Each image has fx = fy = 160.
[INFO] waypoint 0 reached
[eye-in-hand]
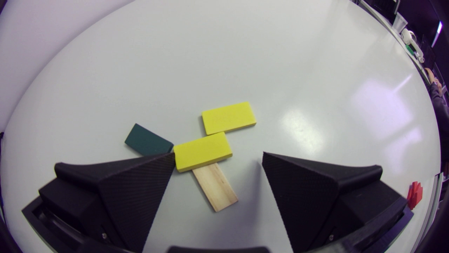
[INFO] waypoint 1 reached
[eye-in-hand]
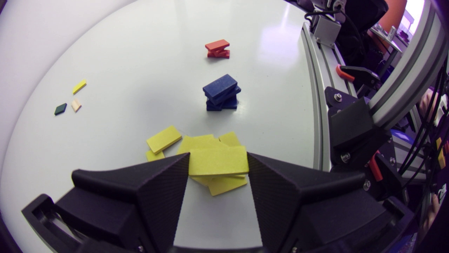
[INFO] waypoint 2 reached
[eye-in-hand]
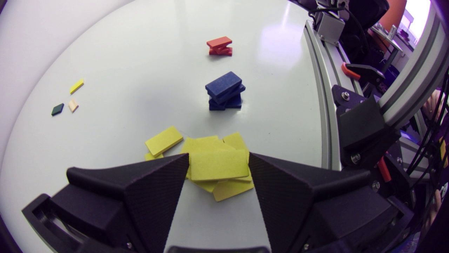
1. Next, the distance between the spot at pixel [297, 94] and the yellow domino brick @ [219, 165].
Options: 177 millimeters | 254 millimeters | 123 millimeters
177 millimeters
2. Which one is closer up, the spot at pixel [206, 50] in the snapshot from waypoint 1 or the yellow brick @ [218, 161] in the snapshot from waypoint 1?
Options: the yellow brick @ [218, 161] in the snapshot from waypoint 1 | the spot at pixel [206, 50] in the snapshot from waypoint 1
the yellow brick @ [218, 161] in the snapshot from waypoint 1
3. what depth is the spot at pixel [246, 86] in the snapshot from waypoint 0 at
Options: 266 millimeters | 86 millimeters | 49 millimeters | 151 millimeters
151 millimeters
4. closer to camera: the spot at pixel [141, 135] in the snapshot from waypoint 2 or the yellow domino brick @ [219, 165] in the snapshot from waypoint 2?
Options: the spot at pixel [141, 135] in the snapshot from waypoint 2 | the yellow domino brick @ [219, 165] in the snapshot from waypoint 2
the yellow domino brick @ [219, 165] in the snapshot from waypoint 2
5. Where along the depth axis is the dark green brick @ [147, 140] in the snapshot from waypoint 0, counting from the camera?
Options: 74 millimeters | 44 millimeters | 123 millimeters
123 millimeters
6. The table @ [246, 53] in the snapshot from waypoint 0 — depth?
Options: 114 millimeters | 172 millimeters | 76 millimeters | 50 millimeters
172 millimeters
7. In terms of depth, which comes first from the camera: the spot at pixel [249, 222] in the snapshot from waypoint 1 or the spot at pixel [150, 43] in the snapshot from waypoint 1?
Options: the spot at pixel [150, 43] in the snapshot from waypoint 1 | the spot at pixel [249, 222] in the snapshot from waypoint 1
the spot at pixel [249, 222] in the snapshot from waypoint 1
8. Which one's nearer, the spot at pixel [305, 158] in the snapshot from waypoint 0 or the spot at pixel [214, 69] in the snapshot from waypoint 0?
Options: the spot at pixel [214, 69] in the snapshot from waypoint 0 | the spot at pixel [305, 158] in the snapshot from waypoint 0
the spot at pixel [305, 158] in the snapshot from waypoint 0
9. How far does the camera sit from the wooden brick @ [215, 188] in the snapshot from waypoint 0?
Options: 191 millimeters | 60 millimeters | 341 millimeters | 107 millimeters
107 millimeters
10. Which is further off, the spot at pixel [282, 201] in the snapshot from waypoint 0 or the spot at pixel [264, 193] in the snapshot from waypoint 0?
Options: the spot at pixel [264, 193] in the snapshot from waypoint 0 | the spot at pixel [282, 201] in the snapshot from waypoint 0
the spot at pixel [264, 193] in the snapshot from waypoint 0
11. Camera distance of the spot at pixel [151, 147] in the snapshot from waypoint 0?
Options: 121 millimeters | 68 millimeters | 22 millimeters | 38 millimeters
121 millimeters
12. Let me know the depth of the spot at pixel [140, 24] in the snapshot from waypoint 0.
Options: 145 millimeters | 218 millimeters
218 millimeters
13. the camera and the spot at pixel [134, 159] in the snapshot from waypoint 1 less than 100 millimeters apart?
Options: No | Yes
No
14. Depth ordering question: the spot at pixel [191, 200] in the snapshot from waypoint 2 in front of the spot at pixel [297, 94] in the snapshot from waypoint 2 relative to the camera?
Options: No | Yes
Yes
